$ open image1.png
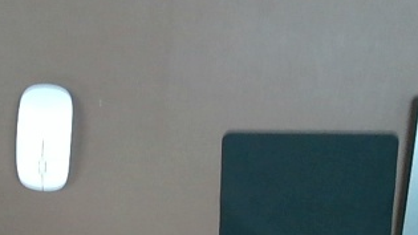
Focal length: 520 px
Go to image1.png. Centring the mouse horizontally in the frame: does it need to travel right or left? right
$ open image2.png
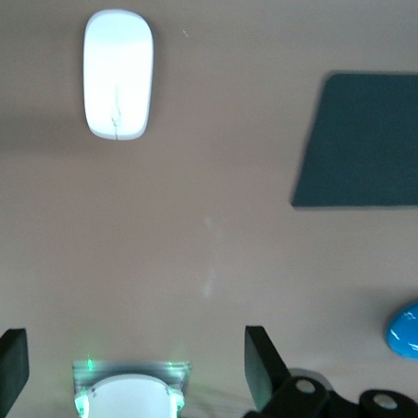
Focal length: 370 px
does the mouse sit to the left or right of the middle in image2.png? left
